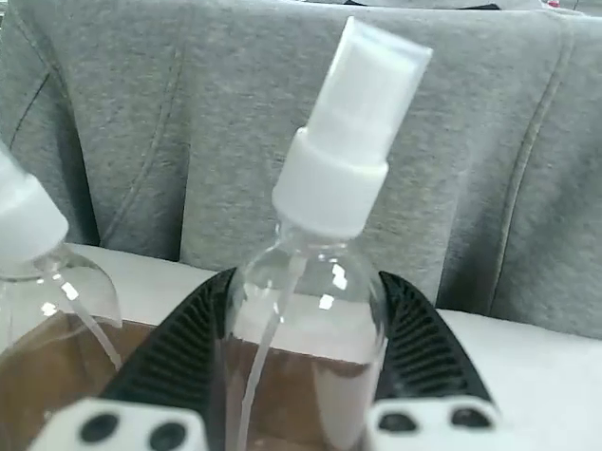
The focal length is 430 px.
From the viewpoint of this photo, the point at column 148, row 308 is 280 millimeters away.
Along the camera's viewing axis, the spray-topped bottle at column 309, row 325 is 108 millimeters out.
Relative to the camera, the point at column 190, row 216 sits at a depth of 297 millimeters.
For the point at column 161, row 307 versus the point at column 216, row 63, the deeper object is the point at column 161, row 307.
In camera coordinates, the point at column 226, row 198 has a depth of 278 millimeters.
